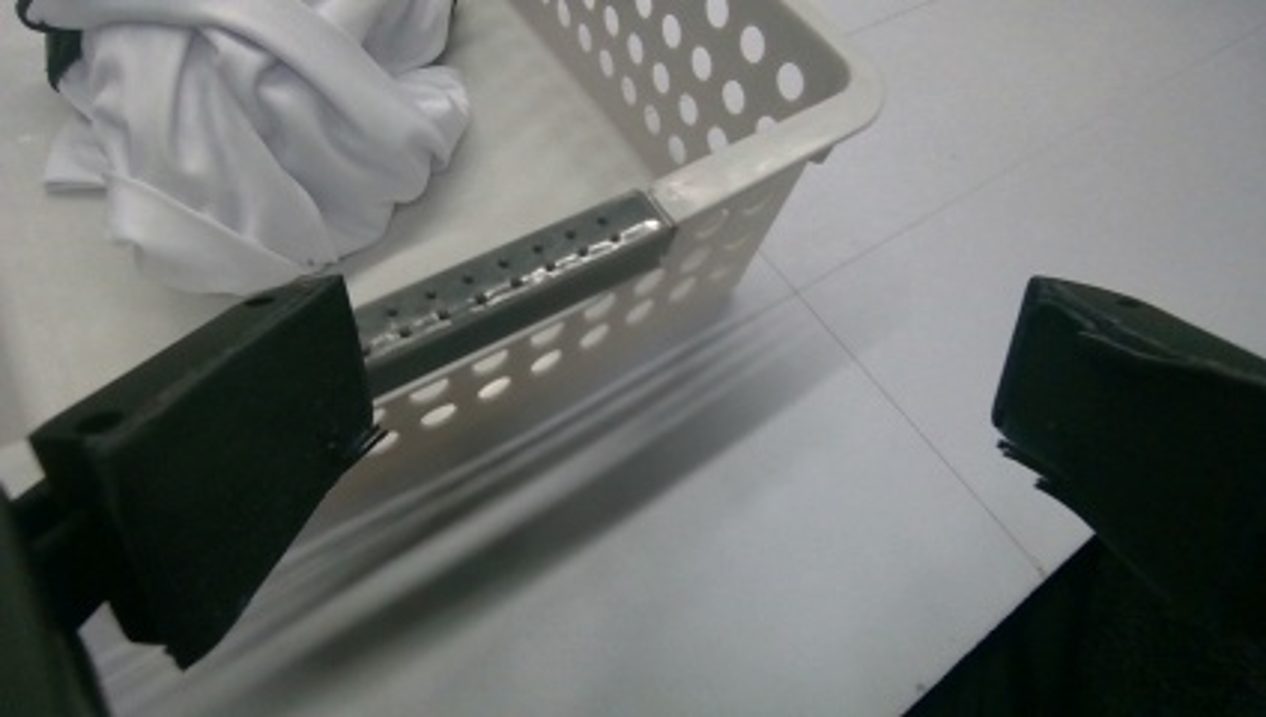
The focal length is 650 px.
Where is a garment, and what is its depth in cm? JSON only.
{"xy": [255, 120], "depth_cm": 15.9}
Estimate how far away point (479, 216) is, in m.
0.213
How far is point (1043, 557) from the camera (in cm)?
17.9
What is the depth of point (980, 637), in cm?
16.6
